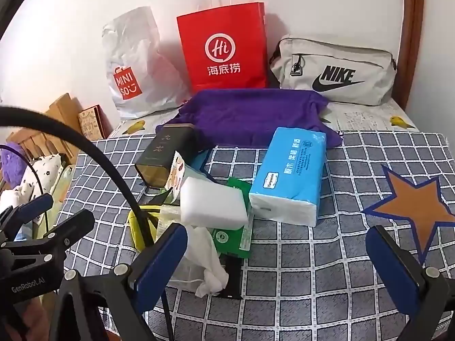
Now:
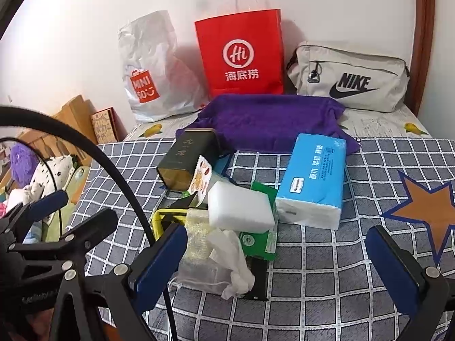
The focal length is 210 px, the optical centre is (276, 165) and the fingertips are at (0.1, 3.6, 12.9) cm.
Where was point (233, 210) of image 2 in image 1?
[205, 206]
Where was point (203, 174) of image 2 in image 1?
[177, 169]
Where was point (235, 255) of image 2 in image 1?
[208, 252]
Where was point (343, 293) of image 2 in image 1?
[320, 293]
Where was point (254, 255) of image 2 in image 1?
[228, 253]
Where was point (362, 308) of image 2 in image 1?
[339, 309]
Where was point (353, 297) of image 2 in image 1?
[329, 297]
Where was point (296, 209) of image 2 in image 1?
[271, 205]
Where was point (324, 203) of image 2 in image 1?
[299, 198]
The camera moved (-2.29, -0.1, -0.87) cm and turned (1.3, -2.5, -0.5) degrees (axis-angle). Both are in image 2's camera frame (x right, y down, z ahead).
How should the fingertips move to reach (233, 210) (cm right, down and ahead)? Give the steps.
In image 1: (205, 206)
Lens distortion: too large to triangulate
Depth by eye ≈ 23.8 cm
Right of the camera ≈ -5.0 cm
Down from the camera ≈ 5.2 cm
Offset = (right, down, depth) − fingertips = (-5.0, 5.2, 23.8) − (0.1, 3.6, 12.9) = (-5.1, 1.6, 10.9) cm
Would closing now pinch that exact spot? no
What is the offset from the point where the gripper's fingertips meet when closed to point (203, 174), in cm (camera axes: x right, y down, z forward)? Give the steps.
In image 1: (177, 169)
Lens distortion: too large to triangulate
Depth by eye ≈ 29.7 cm
Right of the camera ≈ -10.9 cm
Down from the camera ≈ 1.3 cm
Offset = (right, down, depth) − fingertips = (-10.9, 1.3, 29.7) − (0.1, 3.6, 12.9) = (-11.0, -2.3, 16.8) cm
Would closing now pinch that exact spot? no
